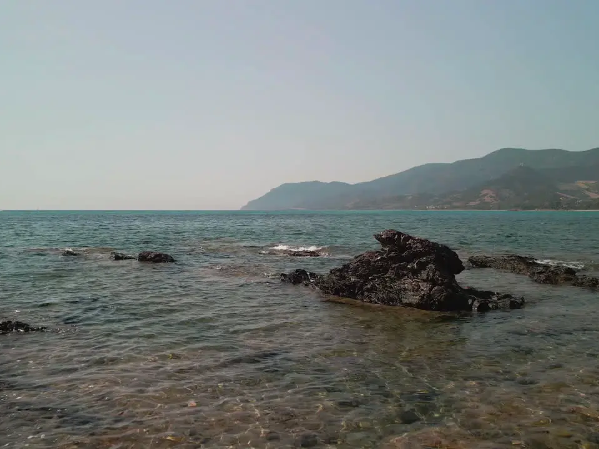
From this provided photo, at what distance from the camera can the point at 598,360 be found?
11454mm

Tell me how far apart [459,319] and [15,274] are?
25.4m

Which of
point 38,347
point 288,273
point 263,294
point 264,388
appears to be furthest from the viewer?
point 288,273

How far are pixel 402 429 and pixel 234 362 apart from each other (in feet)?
16.7

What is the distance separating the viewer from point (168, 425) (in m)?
8.05

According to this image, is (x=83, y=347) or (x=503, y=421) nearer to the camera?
(x=503, y=421)

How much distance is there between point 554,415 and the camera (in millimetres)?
8415

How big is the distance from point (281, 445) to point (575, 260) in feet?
119

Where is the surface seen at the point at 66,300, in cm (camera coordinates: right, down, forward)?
(-1039, 339, 1925)

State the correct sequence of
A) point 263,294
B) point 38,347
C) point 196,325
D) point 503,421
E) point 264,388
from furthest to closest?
point 263,294, point 196,325, point 38,347, point 264,388, point 503,421

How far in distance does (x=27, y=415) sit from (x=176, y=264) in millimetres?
24708

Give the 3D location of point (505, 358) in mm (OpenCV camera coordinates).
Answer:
(5693, 3718, 11743)

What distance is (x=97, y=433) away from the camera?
25.2 feet

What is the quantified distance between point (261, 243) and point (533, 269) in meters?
32.9

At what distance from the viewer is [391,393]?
9.56m

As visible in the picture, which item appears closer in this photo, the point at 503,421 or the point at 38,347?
the point at 503,421

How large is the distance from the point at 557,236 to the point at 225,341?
67.2 meters

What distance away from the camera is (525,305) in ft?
61.1

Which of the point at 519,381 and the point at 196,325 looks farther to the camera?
the point at 196,325

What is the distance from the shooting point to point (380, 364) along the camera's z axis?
11431 mm

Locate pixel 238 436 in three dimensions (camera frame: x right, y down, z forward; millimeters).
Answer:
(-1098, 3806, 7677)

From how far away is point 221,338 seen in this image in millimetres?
13657

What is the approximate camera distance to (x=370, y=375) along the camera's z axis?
10670mm
